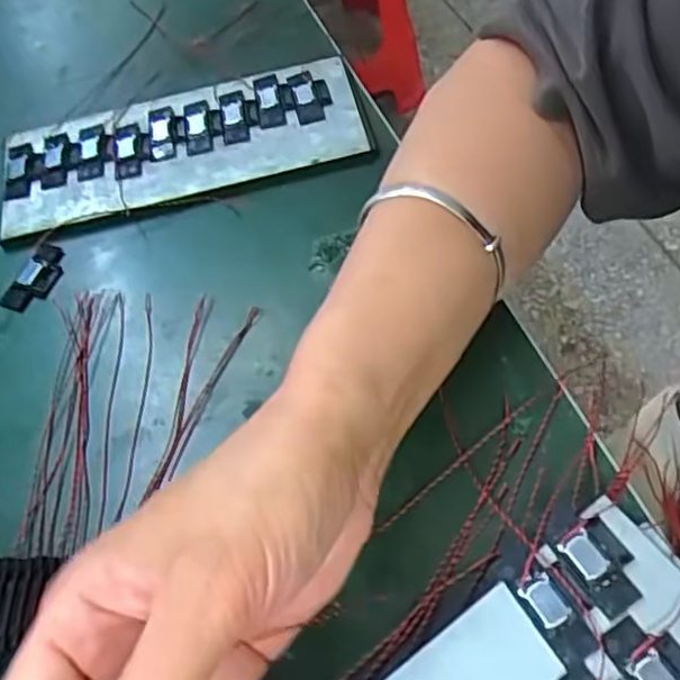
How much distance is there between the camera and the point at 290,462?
0.203 meters

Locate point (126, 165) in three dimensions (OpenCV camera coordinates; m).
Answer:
(-0.115, -0.094, 0.394)

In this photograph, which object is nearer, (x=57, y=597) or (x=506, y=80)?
(x=57, y=597)

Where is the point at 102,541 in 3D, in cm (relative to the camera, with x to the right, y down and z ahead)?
(-6.6, 5.6, 20.4)

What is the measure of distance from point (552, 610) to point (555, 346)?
96.7cm

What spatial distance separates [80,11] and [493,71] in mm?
311

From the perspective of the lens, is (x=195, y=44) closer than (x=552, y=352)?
Yes

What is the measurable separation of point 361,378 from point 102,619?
99 mm

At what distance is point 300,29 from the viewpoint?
0.455 m

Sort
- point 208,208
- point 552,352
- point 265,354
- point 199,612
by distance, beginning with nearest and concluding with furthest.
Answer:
point 199,612
point 265,354
point 208,208
point 552,352

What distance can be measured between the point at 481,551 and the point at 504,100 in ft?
0.615

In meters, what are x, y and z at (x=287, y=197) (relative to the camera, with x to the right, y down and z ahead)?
(-0.028, -0.075, 0.383)

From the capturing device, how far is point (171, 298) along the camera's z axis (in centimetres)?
35.5

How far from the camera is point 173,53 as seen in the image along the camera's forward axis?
0.446 m

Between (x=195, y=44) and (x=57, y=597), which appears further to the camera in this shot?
(x=195, y=44)

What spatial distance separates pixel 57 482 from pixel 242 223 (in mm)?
155

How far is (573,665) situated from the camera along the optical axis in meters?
0.237

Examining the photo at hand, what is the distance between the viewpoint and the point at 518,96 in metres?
0.311

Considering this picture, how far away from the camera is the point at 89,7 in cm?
48.9

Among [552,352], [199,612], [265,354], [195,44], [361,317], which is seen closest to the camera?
[199,612]

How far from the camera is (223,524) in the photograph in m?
0.187

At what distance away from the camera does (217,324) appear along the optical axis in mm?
345

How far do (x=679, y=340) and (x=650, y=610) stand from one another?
3.267ft
